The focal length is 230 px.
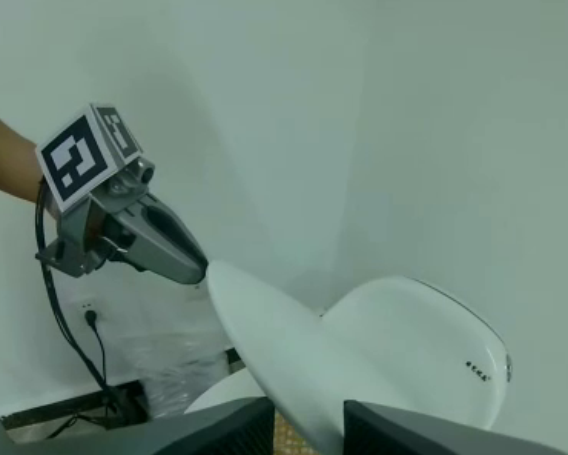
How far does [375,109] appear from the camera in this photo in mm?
766

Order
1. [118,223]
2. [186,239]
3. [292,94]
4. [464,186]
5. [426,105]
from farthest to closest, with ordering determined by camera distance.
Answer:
[292,94]
[426,105]
[464,186]
[186,239]
[118,223]

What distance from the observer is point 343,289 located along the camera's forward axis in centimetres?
93.5

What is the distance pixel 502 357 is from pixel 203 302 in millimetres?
810

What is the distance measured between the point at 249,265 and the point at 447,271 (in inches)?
24.96

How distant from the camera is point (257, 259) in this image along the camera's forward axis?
80.8cm

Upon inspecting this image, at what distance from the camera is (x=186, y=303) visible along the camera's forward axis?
0.72 metres

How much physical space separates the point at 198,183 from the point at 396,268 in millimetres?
665

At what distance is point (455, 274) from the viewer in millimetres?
530

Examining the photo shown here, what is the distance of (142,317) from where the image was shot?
2.188ft

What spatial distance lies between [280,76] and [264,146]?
216 mm

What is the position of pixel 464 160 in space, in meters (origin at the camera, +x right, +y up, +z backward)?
(0.458, 0.202, -0.514)

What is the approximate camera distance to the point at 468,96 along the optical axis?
48.5 centimetres

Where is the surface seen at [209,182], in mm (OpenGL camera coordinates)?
(-213, 134, -681)

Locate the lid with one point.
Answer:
[287,357]

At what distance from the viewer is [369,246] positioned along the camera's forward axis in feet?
2.66

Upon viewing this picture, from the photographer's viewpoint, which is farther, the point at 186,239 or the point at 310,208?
the point at 310,208

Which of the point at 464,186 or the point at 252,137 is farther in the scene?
the point at 252,137
